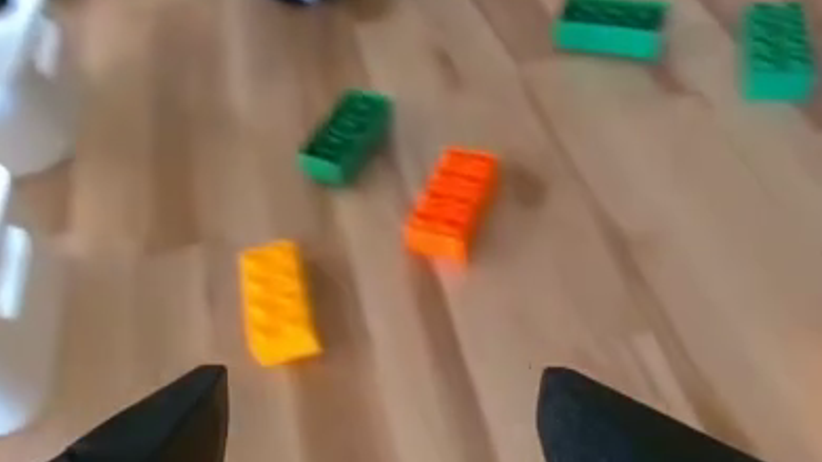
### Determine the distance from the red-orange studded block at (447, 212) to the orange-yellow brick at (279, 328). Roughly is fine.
4 in.

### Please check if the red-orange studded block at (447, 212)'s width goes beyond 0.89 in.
Yes.

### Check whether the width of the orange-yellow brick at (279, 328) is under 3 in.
Yes.

